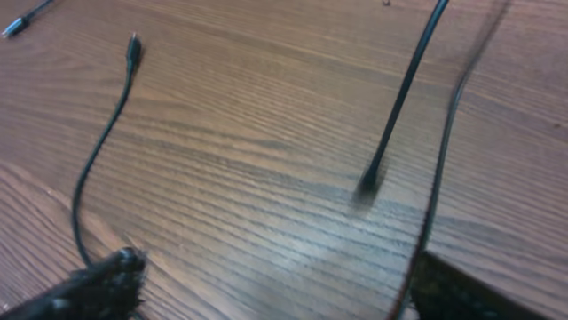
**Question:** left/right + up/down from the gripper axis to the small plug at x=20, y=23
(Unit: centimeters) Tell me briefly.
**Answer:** Just 31.3 centimeters to the left and 7.6 centimeters up.

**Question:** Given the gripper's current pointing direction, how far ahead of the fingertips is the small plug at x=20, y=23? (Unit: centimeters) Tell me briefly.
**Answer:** Approx. 30.4 centimeters.

